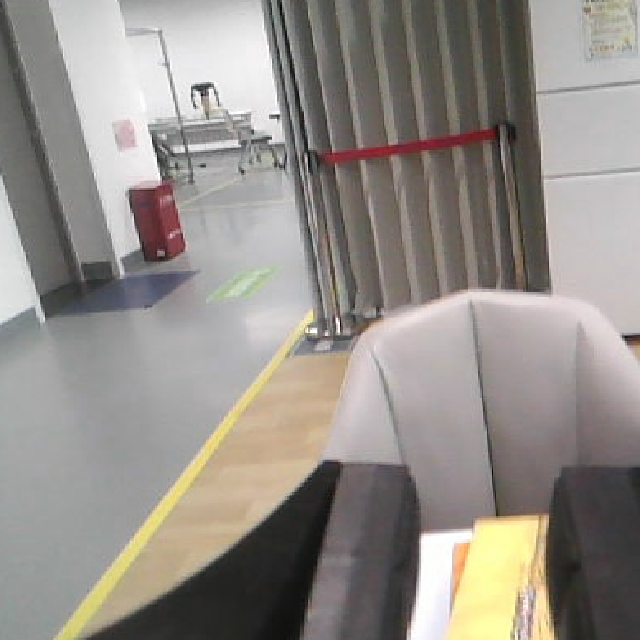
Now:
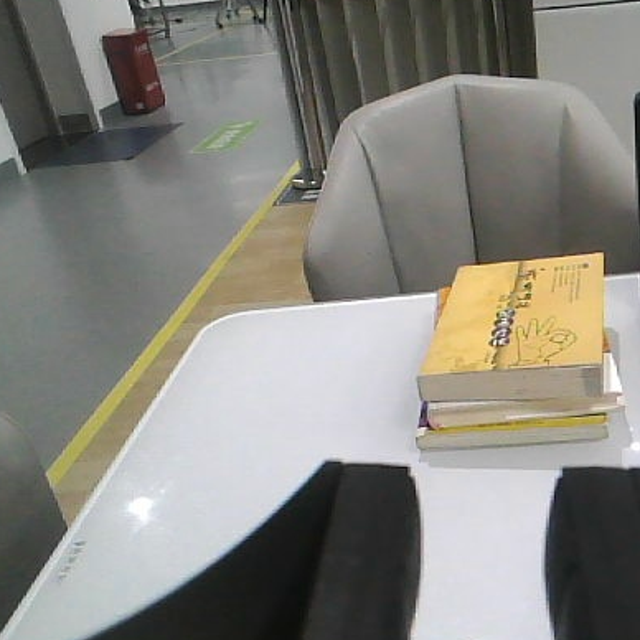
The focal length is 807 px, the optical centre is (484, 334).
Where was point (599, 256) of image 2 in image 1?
hidden
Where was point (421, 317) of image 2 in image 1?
[437, 567]
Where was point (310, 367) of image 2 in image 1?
hidden
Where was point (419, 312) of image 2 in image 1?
[435, 560]
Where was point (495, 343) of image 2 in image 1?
[516, 638]
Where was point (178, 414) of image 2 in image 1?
out of view
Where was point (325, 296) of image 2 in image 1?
hidden
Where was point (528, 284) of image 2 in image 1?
hidden
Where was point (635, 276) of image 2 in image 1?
out of view
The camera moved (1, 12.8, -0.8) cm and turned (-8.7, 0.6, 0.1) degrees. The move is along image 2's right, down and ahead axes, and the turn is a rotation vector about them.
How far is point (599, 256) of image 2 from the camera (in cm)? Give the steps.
In image 1: hidden, so can't triangulate
Depth by eye ≈ 78.1 cm
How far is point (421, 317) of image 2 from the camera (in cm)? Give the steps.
In image 1: (437, 567)
Lens distortion: small
With the camera's turn undone = (437, 567) rotated by (8.7, -0.6, -0.1) degrees = (430, 439)
Disparity in y = 439 - 317 = 122 px
Pixels from centre = 439 - 334 = 105 px
Depth = (focal length · move down - pixels from centre · move ahead) / disparity = (807 · 12.8 - 105 · (-0.8)) / 122 = (10329.6 - (-84)) / 122 = 10413.6 / 122 = 85.4 cm
